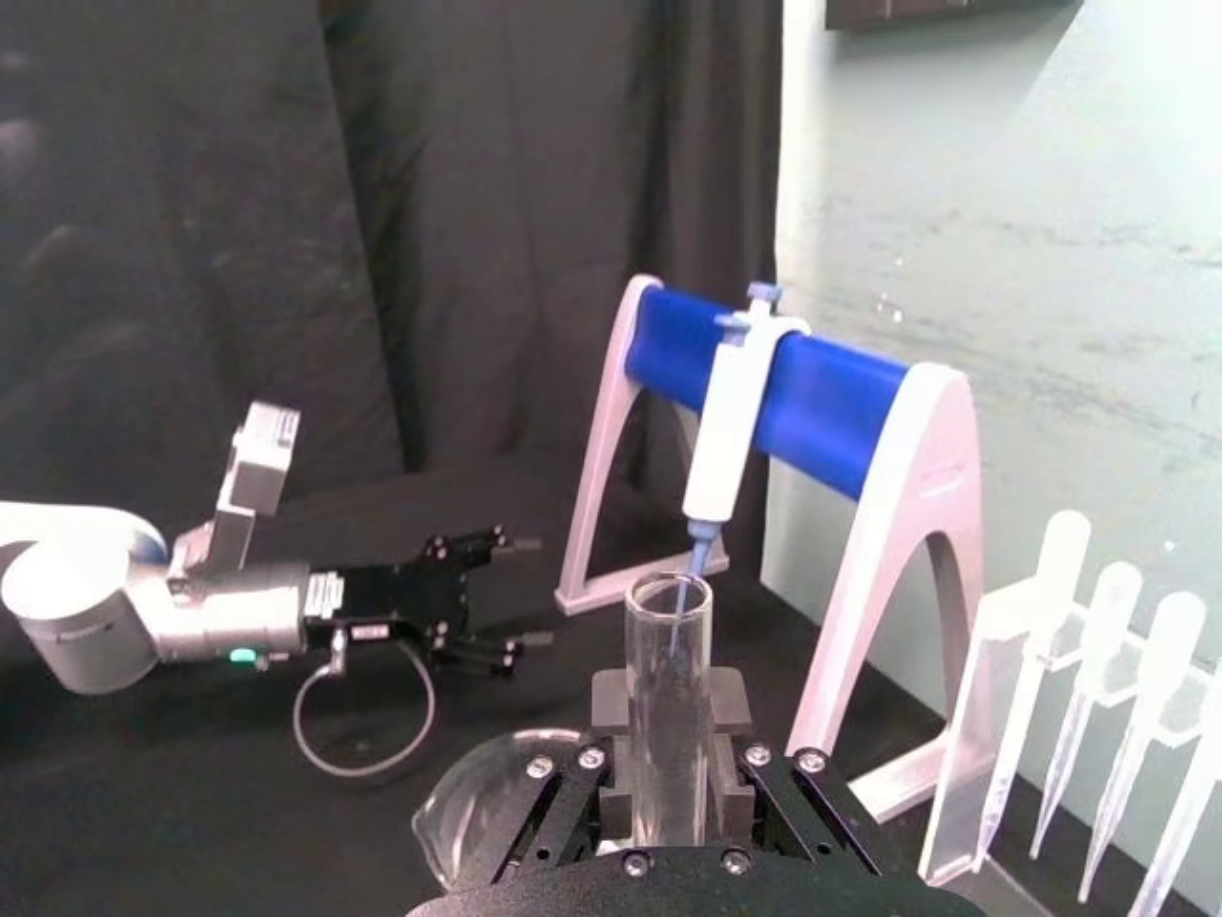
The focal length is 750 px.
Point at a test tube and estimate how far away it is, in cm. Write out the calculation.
Pixel: (663, 631)
Edges: (629, 709), (709, 709)
Size in pixels = 709 - 629 = 80 px
Physical size: about 1.5 cm
Depth = focal length * physical size / size in pixels = 750 * 1.5 / 80 = 14.1 cm
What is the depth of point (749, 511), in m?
1.057
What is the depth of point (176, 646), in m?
0.426
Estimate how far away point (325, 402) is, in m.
0.824
